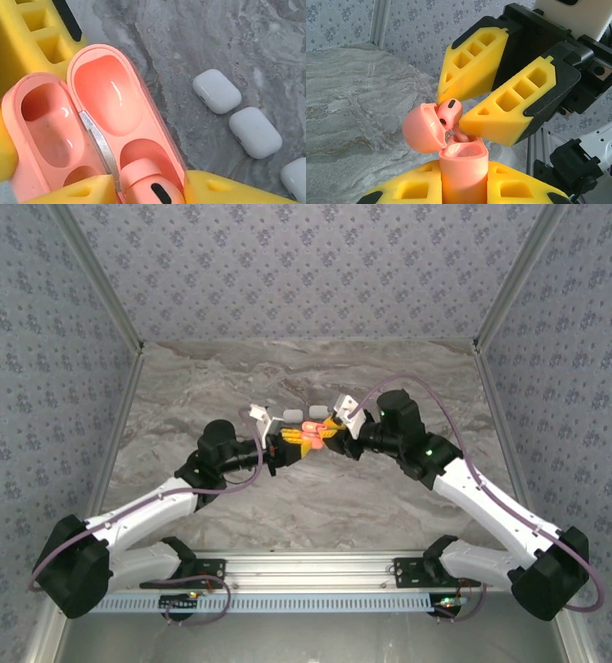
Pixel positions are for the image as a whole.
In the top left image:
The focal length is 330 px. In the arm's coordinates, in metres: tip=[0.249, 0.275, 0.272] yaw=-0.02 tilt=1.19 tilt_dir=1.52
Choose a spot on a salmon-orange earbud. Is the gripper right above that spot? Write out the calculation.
Salmon-orange earbud: at (152, 198)
Going straight down, the gripper lands at: (148, 187)
Gap right in the picture ~ 0.000 m
Gap up in the picture ~ -0.005 m
Picture right, in the arm's axes = (cos(yaw), sin(yaw)) = (cos(-0.02), sin(-0.02)) = (1.000, -0.020)
Picture up, in the arm's axes = (-sin(yaw), cos(yaw)) = (0.020, 1.000)
Move = gap right * picture right + gap up * picture up = 0.000 * (1.000, -0.020) + (-0.005) * (0.020, 1.000) = (0.000, -0.005) m
Goal = tip + move = (0.249, 0.275) + (0.000, -0.005) = (0.249, 0.270) m
Distance to move = sqrt(0.000**2 + (-0.005)**2) = 0.005 m
Lined up (within 0.02 m)? 0.005 < 0.02, so yes
